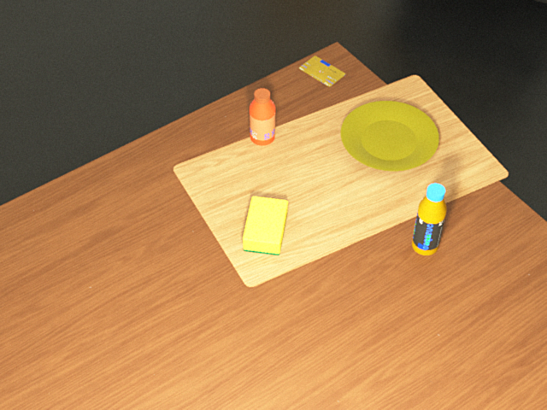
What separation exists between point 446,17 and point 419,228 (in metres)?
1.93

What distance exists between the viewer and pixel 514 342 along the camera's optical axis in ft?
5.25

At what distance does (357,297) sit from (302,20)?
194.7 centimetres

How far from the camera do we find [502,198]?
5.909 ft

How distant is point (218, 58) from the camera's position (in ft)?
10.79

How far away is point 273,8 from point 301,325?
80.91 inches

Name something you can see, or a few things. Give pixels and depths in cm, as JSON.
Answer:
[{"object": "sponge", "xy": [265, 225], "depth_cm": 170.9}]

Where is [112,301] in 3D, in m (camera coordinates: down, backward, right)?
(0.164, -1.650, -0.276)

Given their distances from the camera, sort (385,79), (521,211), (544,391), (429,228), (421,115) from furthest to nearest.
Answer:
(385,79), (421,115), (521,211), (429,228), (544,391)

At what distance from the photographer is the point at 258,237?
169.2 centimetres

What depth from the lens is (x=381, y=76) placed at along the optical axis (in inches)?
127.34

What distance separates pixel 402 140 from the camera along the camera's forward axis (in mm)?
1890

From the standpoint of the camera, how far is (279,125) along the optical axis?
6.311 feet

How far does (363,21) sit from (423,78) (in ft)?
1.13

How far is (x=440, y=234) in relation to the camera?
168.5 centimetres

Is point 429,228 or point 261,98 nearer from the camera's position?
point 429,228

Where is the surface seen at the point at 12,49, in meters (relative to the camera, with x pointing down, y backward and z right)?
(-0.537, -3.318, -0.898)

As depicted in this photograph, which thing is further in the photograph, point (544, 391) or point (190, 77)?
point (190, 77)
